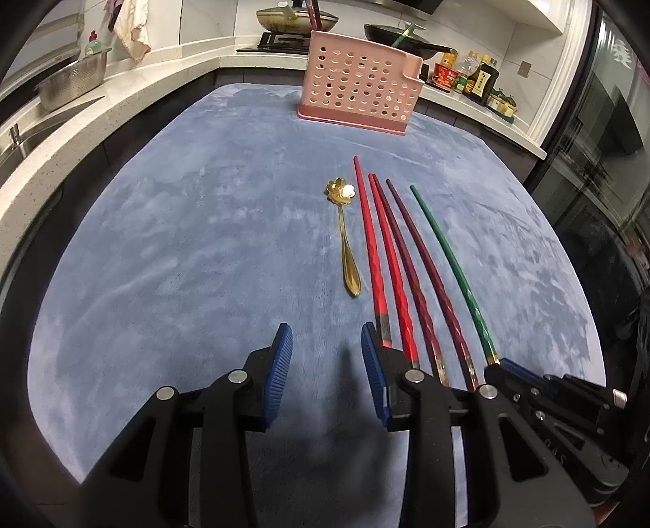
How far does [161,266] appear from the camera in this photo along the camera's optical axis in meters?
0.15

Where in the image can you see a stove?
(284, 43)

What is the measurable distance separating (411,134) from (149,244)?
0.43 m

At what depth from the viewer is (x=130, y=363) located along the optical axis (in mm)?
111

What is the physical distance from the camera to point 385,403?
7.0cm

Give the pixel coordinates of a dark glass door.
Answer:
(601,142)

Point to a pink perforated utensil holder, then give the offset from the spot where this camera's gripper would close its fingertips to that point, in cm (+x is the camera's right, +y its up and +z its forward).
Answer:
[360, 83], offset (5.0, 29.9, 16.3)

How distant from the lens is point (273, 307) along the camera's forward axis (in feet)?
0.51

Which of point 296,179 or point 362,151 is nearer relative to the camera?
point 296,179

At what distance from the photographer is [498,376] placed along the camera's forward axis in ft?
0.45

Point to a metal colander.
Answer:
(73,79)

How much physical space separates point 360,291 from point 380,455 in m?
0.11

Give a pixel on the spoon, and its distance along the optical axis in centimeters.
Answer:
(345, 240), 20.1 centimeters

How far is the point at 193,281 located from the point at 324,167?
18.1 centimetres

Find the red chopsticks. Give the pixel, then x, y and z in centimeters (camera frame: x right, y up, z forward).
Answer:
[389,260], at (5.1, 0.3, 19.4)

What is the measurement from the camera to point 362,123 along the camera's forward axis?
0.35 m

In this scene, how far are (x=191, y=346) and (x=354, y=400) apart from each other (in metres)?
0.10

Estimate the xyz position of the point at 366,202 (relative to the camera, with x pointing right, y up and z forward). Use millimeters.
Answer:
(39, 58, 232)

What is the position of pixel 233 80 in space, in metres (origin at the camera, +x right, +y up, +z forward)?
(-0.281, 0.557, 0.571)

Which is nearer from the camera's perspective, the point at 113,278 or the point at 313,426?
the point at 313,426

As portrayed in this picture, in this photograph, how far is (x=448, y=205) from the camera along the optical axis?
0.27m

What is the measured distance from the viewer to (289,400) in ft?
0.41

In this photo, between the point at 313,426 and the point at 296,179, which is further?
the point at 296,179
